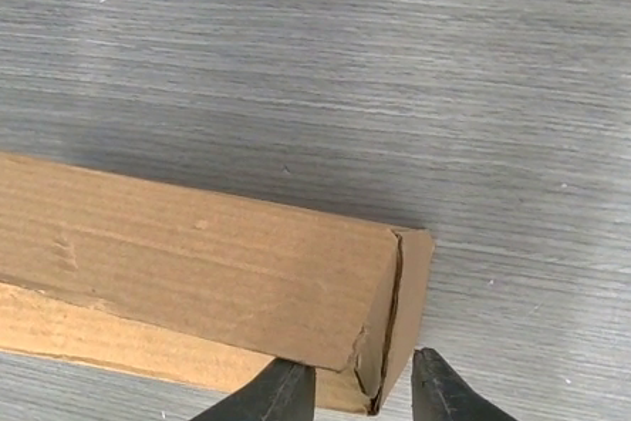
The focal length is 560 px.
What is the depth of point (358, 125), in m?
0.240
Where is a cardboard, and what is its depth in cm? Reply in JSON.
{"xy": [49, 259], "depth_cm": 14.5}
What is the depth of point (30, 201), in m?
0.154
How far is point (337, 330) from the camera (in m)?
0.136
